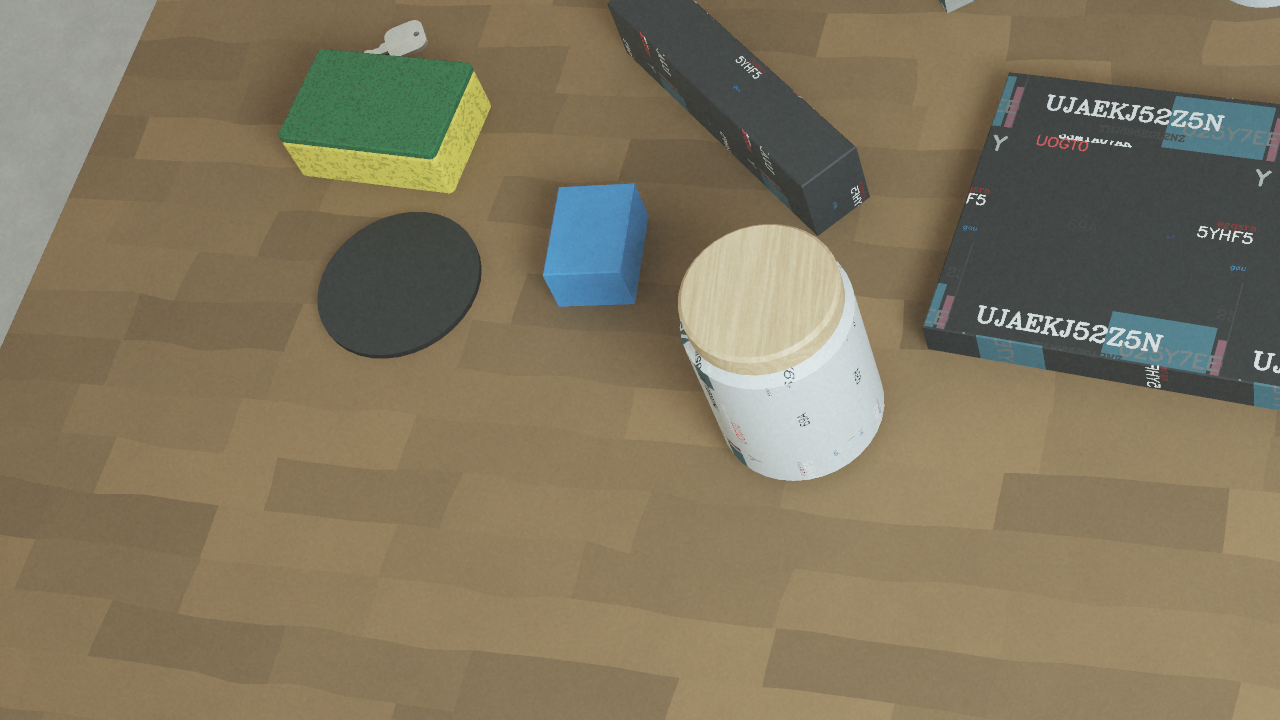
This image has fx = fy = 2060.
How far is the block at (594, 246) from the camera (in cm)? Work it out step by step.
Real size ≈ 6.7 cm
Endpoints: (586, 305), (604, 185)
Size in pixels = sqrt((604 - 586)^2 + (305 - 185)^2) = 121 px
Distance from the camera = focal length * real size / size in pixels = 2060 * 6.7 / 121 = 114.1 cm
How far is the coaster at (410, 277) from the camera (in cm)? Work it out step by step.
Real size ≈ 9.7 cm
Endpoints: (326, 328), (472, 241)
Size in pixels = sqrt((472 - 326)^2 + (328 - 241)^2) = 170 px
Distance from the camera = focal length * real size / size in pixels = 2060 * 9.7 / 170 = 117.5 cm
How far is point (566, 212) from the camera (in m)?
1.137
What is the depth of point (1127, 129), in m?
1.082
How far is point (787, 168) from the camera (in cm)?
109.6
